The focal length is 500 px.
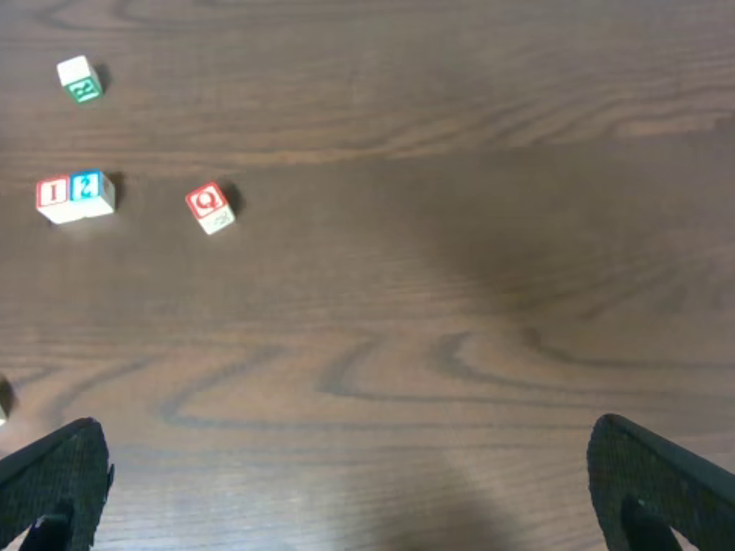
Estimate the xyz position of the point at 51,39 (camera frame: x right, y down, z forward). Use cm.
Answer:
(-36.6, -27.4, 54.9)

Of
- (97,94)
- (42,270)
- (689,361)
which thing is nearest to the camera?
(689,361)

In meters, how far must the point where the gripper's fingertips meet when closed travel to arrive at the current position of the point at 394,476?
0.32

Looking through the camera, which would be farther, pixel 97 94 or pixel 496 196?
pixel 97 94

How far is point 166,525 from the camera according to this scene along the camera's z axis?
14.64 inches

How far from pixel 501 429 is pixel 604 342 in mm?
115

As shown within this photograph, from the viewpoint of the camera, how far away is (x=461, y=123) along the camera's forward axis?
0.50 m

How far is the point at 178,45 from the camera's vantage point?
0.54m

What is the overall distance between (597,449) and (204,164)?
18.38 inches

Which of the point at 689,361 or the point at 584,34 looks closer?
the point at 689,361

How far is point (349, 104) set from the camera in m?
0.51

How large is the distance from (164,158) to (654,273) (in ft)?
1.55

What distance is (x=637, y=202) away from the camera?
46.9 centimetres

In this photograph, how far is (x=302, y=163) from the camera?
0.49 metres

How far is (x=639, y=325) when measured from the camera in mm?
428

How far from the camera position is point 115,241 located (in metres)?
0.46

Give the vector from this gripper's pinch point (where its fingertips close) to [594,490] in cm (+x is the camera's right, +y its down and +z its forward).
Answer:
(4.7, 0.5, -0.1)

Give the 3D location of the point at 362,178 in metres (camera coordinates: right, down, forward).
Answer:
(-0.006, -0.094, 0.480)

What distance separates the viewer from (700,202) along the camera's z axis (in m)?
0.47

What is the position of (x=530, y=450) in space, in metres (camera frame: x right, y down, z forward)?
(0.126, 0.136, 0.393)

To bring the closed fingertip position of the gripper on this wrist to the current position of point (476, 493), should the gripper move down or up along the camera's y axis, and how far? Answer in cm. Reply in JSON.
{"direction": "down", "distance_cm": 13.1}

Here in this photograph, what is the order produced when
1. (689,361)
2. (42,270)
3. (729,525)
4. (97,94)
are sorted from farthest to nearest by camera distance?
1. (97,94)
2. (42,270)
3. (689,361)
4. (729,525)

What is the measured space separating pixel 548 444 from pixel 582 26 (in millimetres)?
440

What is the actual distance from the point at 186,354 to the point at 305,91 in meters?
0.29

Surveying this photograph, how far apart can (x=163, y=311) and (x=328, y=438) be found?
183 mm

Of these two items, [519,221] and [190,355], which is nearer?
[190,355]

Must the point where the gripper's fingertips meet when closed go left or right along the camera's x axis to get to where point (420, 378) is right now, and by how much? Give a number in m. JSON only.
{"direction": "right", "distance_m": 0.048}
